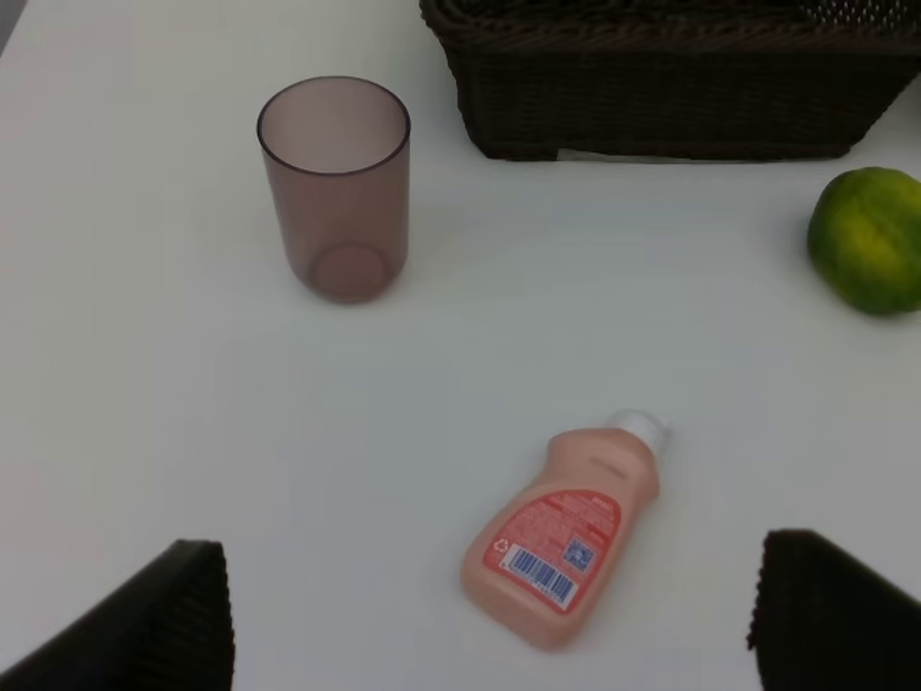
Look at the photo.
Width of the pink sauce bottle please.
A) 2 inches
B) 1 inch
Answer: A) 2 inches
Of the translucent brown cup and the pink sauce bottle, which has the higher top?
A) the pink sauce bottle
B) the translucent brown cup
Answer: B) the translucent brown cup
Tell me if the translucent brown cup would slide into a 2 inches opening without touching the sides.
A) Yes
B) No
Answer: B) No
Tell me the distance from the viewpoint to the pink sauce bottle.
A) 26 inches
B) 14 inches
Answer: B) 14 inches
